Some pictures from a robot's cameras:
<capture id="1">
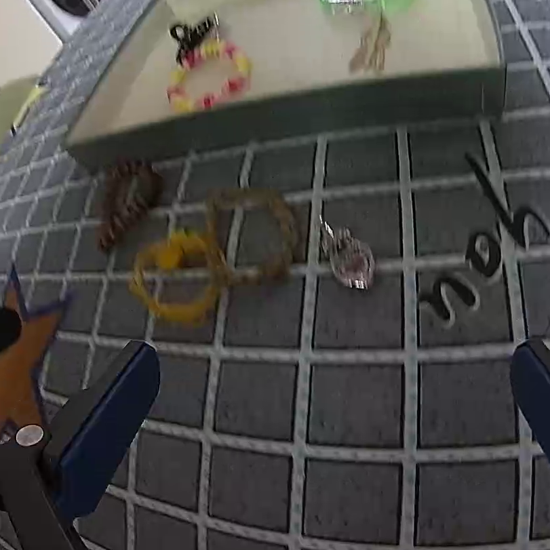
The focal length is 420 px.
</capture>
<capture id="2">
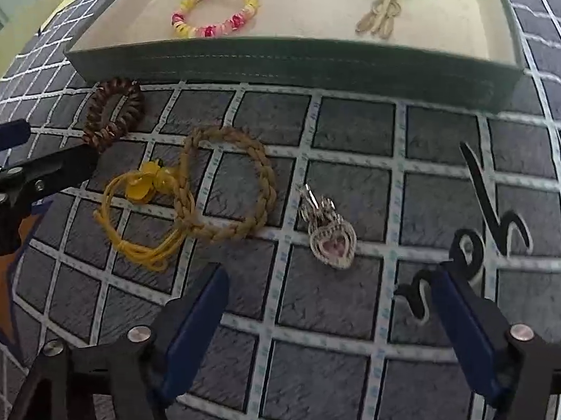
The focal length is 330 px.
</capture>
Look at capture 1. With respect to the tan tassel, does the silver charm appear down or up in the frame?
down
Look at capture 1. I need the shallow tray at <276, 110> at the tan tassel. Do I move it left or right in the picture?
right
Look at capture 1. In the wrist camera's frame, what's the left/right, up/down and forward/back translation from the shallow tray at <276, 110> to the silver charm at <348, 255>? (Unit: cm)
right 3.6 cm, down 7.3 cm, back 2.4 cm
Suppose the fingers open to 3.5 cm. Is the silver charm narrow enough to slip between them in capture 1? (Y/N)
Y
